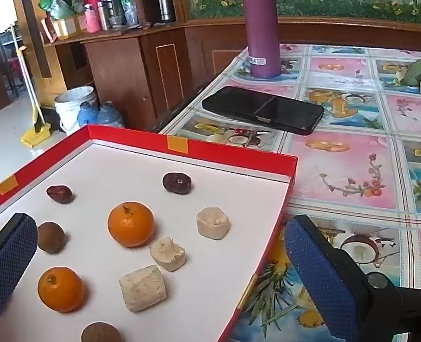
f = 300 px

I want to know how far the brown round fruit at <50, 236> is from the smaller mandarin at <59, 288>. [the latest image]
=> 2.4 inches
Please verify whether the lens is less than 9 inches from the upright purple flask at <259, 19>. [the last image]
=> No
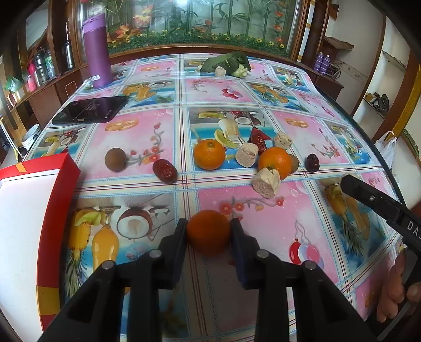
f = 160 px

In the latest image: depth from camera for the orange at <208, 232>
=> 3.8 inches
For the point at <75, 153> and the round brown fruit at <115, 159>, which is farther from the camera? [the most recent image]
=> The point at <75, 153>
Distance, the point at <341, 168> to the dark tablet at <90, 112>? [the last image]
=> 16.9 inches
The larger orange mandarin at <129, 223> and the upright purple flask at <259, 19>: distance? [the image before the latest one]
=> 17.2 inches
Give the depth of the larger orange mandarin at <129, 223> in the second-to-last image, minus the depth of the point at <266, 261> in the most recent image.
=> 5.3 inches
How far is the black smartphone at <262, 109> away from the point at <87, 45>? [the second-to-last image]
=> 59.1 inches
